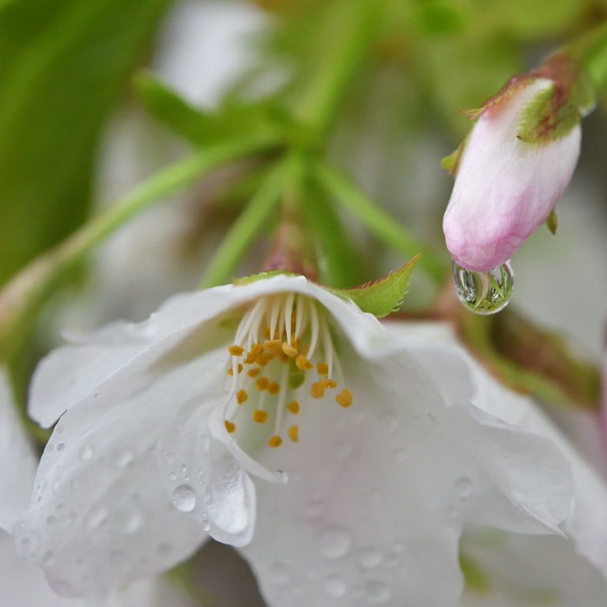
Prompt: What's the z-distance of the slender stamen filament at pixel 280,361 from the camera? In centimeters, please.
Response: Roughly 9.0cm from the viewpoint.

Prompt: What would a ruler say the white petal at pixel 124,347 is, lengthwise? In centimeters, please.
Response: My estimate is 1.8cm.

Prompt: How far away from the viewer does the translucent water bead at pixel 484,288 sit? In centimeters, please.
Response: Estimated at 7.6cm.

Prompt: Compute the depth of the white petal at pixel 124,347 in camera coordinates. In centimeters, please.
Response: That's 7.5cm.

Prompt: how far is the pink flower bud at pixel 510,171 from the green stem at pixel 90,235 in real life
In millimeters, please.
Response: Somewhere around 35mm.

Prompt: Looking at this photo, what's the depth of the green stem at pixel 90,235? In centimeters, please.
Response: 9.1cm, roughly.

